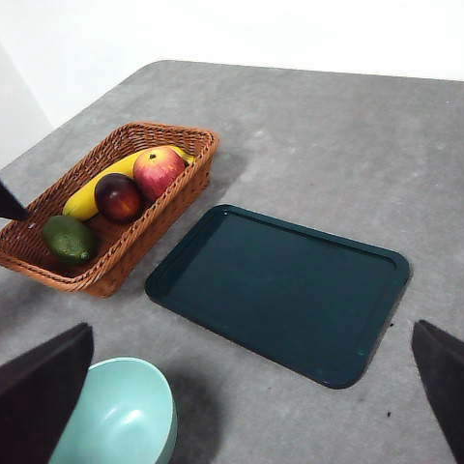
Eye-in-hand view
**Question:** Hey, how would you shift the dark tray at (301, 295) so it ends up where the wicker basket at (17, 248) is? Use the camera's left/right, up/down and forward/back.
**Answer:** Left 36 cm / up 4 cm / forward 11 cm

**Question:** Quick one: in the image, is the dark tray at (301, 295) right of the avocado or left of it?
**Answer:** Right

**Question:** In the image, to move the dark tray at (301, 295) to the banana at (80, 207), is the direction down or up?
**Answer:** Up

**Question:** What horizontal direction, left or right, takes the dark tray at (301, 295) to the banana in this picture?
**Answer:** Left

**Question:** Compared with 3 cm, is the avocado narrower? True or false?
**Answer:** False

